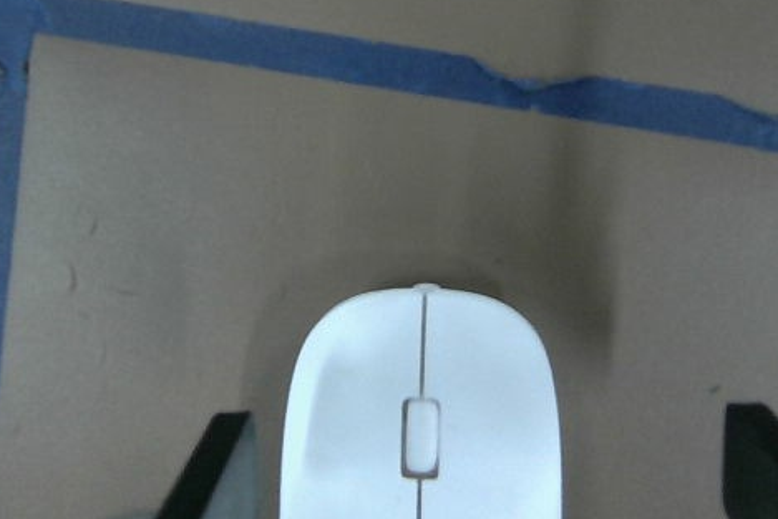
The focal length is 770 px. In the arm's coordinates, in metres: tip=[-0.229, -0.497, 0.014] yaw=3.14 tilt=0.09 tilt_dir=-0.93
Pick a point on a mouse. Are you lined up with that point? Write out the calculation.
Mouse: pixel (418, 430)
Spot straight below the gripper: (484, 425)
Offset right in the image ≈ -0.013 m
Offset up in the image ≈ 0.002 m
Image right, in the arm's axes = (cos(yaw), sin(yaw)) = (cos(3.14), sin(3.14)) = (-1.000, 0.002)
Image up, in the arm's axes = (-sin(yaw), cos(yaw)) = (-0.002, -1.000)
Move = offset right * image right + offset up * image up = -0.013 * (-1.000, 0.002) + 0.002 * (-0.002, -1.000) = (0.013, -0.002) m
Goal = tip + move = (-0.229, -0.497) + (0.013, -0.002) = (-0.216, -0.499) m
Length of the move = sqrt(0.013^2 + (-0.002)^2) = 0.013 m
Lined up (within 0.02 m)? 0.013 < 0.02, so yes
